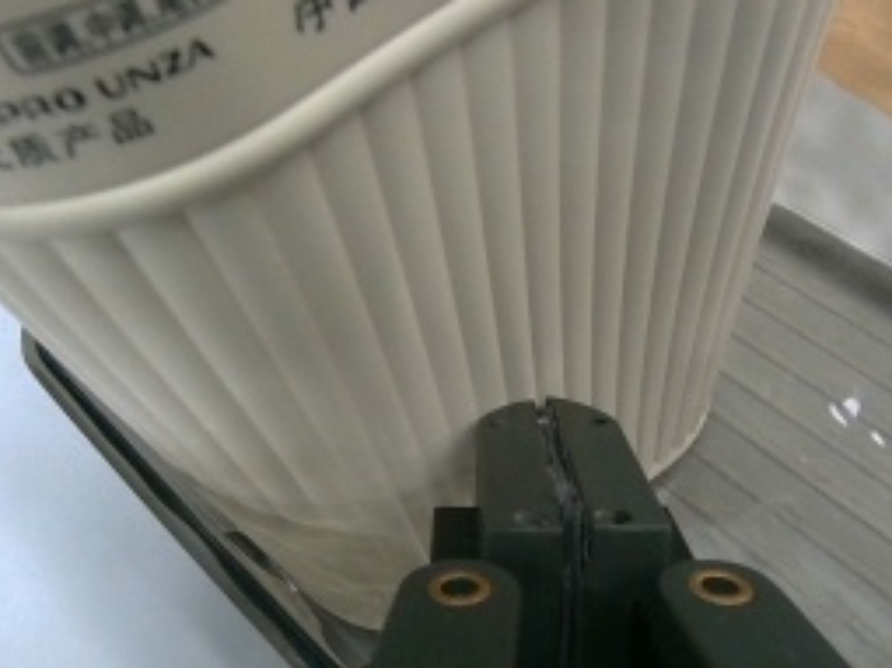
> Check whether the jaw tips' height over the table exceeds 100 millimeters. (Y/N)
N
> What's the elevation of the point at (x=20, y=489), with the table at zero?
0 millimeters
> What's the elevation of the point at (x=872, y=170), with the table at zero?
18 millimeters
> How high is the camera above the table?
151 millimeters
